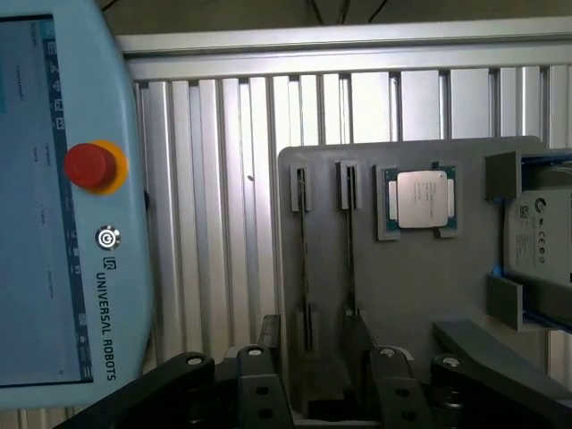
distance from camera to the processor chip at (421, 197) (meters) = 0.262
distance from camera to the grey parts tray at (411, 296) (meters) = 0.279
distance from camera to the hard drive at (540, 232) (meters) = 0.231
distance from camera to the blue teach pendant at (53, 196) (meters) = 0.249
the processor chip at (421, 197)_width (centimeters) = 4.0
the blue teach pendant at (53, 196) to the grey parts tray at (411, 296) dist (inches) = 11.0
